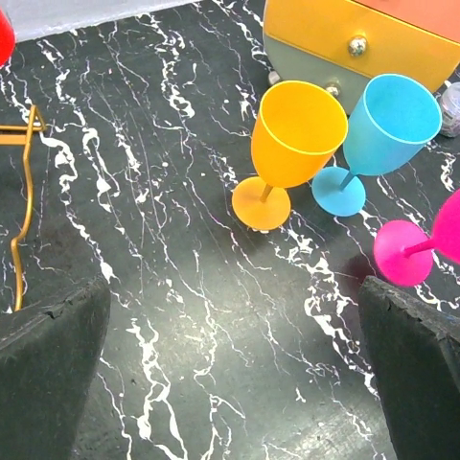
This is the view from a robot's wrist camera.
Which side of the pink disc needs a block so the yellow goblet can't slide sideways into it, left or right, from the camera's view?
left

Reading the image from its top edge downward, does the yellow goblet come before the pink disc?
yes

To shift the view from the pink disc toward the yellow goblet, should the camera pan left or right?
left

